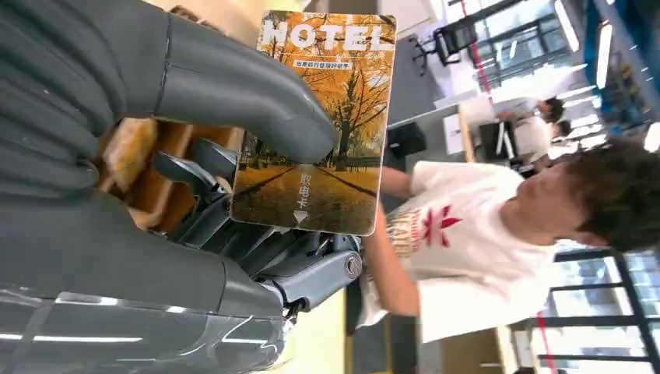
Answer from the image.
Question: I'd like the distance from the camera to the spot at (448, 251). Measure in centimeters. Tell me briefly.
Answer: 72.4cm.

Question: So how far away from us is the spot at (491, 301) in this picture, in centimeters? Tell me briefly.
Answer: I'd estimate 64.4cm.

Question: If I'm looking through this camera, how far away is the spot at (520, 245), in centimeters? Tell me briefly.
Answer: It's 66.2cm away.

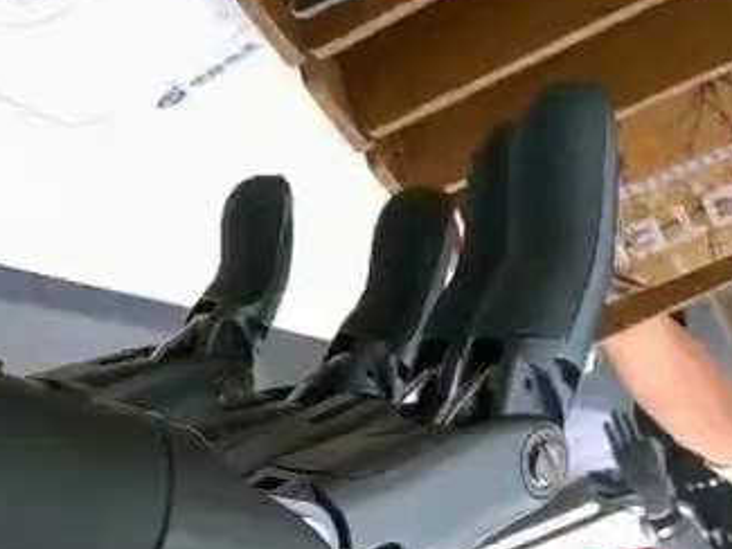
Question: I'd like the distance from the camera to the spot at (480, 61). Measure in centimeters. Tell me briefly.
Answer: 19.2cm.

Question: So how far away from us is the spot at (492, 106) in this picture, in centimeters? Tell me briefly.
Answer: I'd estimate 21.2cm.

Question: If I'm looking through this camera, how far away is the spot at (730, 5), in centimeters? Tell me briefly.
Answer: It's 19.5cm away.

